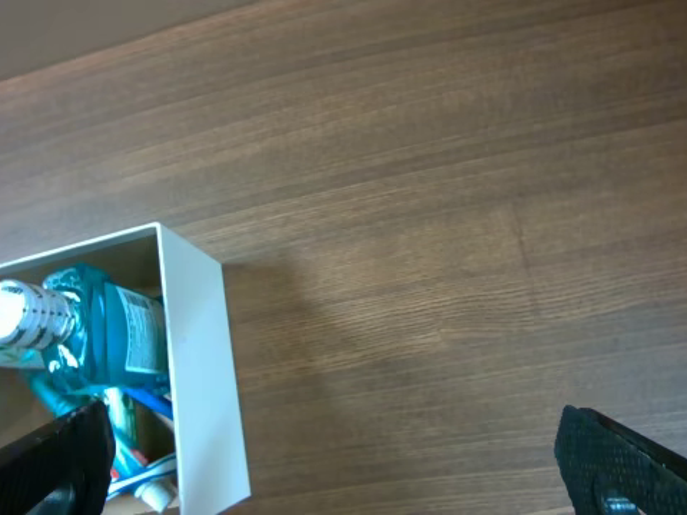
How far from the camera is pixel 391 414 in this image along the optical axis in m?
0.345

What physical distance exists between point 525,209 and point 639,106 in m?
0.133

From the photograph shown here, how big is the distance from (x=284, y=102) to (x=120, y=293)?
0.801ft

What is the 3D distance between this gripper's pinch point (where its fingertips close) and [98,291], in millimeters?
229

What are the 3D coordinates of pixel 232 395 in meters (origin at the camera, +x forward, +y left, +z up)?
(0.355, 0.085, -0.106)

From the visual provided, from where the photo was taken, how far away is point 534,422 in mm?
327

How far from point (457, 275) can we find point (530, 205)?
0.083 metres

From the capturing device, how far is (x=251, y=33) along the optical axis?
475mm

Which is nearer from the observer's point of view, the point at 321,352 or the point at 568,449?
the point at 568,449

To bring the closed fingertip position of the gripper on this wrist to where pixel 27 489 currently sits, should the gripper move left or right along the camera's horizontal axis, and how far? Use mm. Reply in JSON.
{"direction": "left", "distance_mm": 47}

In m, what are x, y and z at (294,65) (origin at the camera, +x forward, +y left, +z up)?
(0.454, 0.048, 0.189)

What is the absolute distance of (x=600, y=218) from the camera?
0.362m

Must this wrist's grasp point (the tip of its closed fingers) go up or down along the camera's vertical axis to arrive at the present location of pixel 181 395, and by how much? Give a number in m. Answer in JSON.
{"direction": "down", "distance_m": 0.047}

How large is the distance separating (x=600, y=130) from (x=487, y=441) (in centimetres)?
26.7

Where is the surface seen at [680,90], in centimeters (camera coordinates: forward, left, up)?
(38.2, -28.1, 13.9)

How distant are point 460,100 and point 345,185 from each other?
0.420 feet

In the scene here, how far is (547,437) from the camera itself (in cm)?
32.4

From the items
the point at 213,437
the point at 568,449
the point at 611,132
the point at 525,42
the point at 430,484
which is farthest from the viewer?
the point at 525,42

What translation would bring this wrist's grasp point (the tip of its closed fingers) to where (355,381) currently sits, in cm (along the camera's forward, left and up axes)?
(26.1, -0.9, -6.0)

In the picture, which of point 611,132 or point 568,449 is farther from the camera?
point 611,132

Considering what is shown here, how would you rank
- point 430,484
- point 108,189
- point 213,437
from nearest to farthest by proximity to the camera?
point 213,437, point 430,484, point 108,189

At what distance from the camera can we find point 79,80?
0.495 metres

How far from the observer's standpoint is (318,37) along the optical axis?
459 mm

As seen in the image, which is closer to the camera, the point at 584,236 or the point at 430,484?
the point at 430,484

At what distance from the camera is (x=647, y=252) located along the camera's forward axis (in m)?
0.348

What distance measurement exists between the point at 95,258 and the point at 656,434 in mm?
409

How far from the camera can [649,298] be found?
13.34 inches
